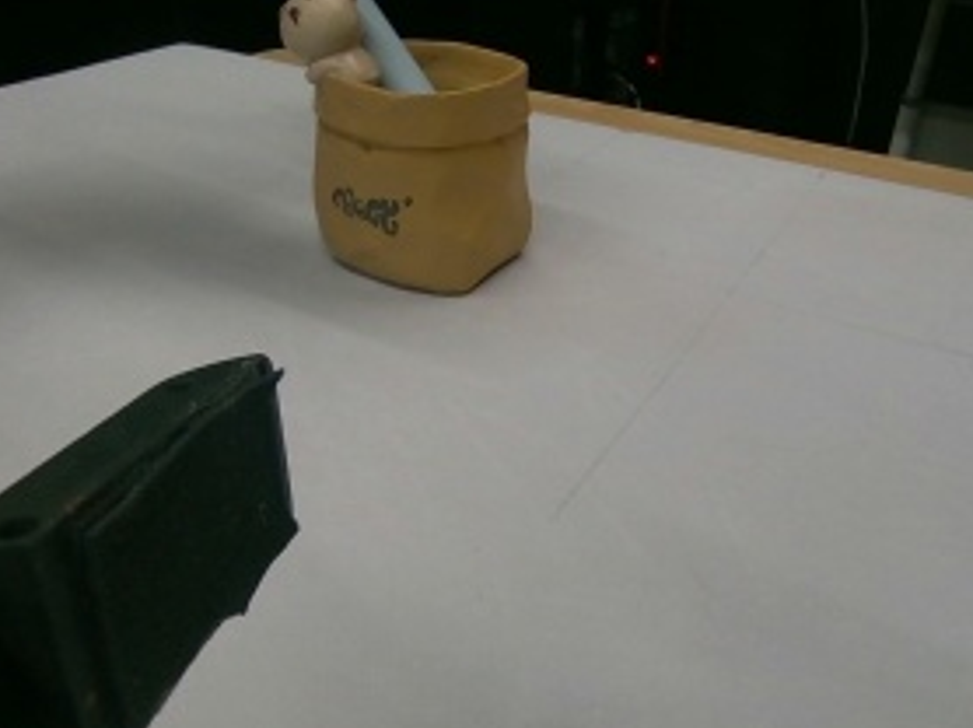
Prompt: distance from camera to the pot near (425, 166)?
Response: about 0.260 meters

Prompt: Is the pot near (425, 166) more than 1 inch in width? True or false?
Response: true

